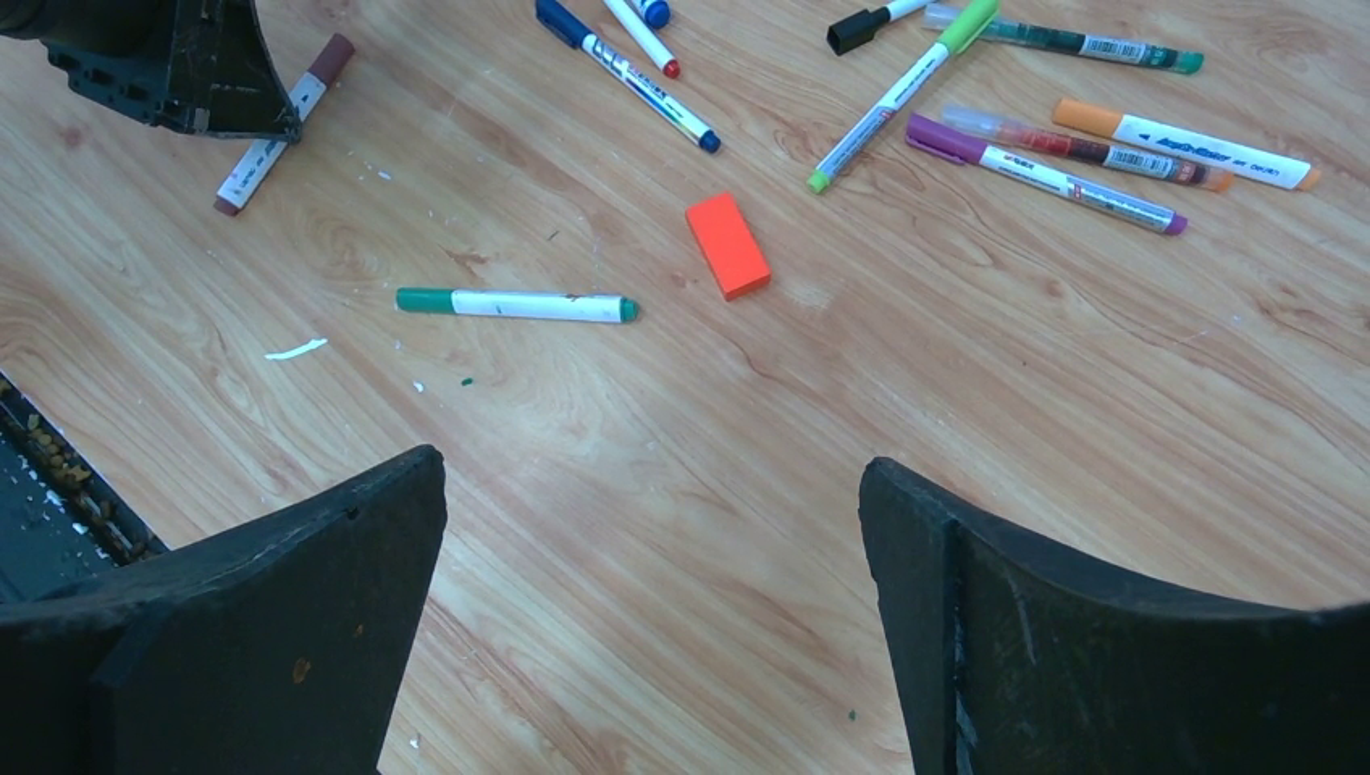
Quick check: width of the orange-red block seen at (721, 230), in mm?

25 mm

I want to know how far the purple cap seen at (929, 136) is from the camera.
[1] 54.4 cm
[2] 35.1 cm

2

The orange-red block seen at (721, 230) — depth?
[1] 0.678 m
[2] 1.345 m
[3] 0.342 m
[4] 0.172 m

3

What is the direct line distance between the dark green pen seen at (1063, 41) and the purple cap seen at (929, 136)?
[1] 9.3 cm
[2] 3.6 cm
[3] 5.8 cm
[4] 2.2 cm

1

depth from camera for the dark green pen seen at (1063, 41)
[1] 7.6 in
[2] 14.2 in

2

